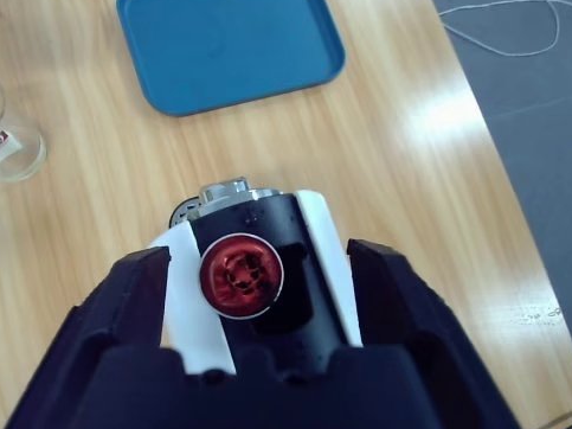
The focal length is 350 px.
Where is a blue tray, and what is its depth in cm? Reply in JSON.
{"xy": [219, 36], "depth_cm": 41.2}
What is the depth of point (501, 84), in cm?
139.3
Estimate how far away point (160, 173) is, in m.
0.379
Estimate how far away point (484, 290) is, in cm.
40.5
